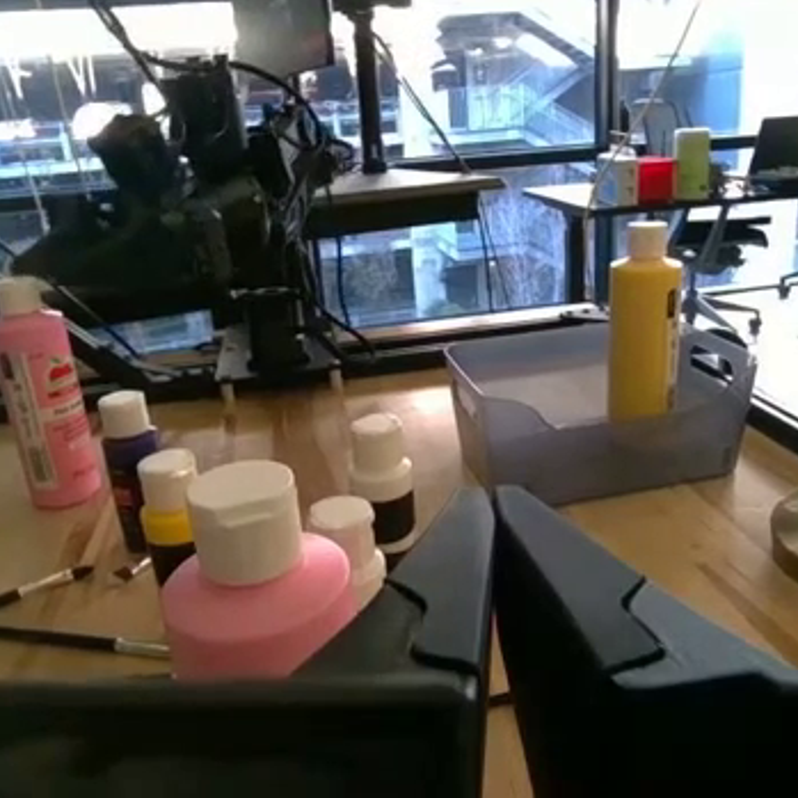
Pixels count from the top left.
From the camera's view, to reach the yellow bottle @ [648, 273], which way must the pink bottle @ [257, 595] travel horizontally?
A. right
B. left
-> A
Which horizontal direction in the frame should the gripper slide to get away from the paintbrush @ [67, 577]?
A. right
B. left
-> A
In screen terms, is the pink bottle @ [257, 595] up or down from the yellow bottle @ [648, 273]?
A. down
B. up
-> A
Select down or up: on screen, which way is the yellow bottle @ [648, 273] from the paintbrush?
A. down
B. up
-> B
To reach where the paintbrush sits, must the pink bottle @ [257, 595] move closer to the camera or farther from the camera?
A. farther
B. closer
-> A
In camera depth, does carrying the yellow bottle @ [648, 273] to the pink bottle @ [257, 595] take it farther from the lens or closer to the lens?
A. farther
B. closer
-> B
